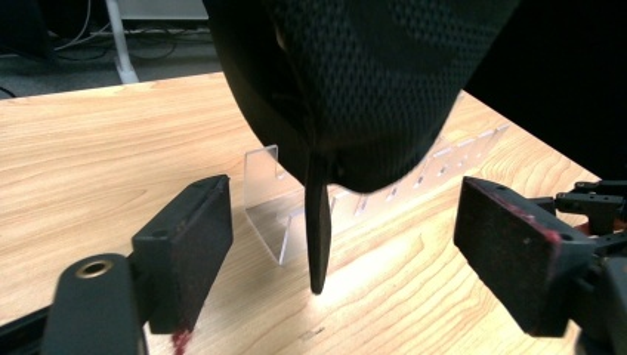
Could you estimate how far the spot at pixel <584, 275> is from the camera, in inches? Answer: 2.6 inches
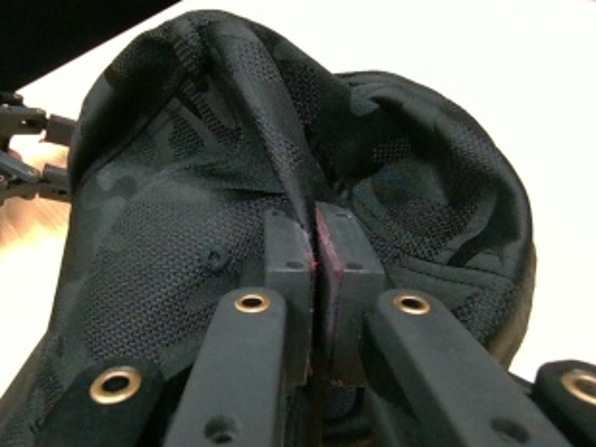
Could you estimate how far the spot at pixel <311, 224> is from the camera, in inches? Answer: 4.1 inches
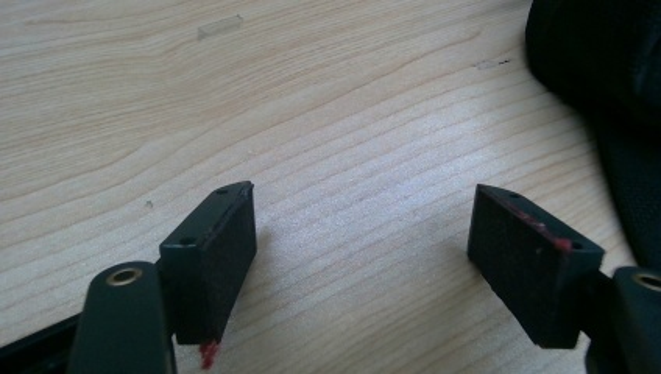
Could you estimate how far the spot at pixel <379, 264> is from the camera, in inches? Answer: 6.0 inches
